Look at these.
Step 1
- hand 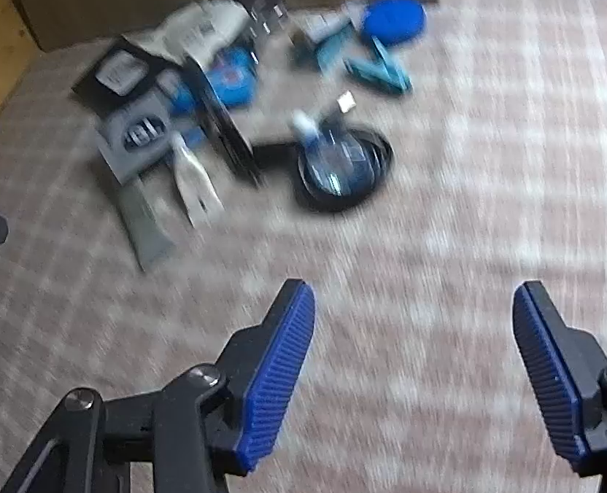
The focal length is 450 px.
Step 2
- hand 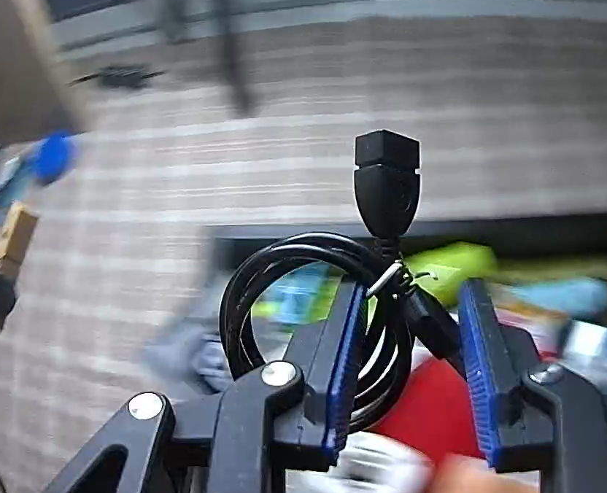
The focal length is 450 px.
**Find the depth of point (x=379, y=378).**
0.134 m

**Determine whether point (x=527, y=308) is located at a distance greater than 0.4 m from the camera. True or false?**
False

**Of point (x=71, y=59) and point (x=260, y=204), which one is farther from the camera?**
Point (x=71, y=59)

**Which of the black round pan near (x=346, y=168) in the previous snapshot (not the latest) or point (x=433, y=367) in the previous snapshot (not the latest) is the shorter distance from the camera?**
Point (x=433, y=367) in the previous snapshot (not the latest)

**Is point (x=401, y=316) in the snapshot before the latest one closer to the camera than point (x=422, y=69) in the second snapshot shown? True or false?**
True

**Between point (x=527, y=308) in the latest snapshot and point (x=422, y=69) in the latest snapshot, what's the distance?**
0.209 m

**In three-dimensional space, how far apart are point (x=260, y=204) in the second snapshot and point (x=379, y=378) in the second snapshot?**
0.200 m

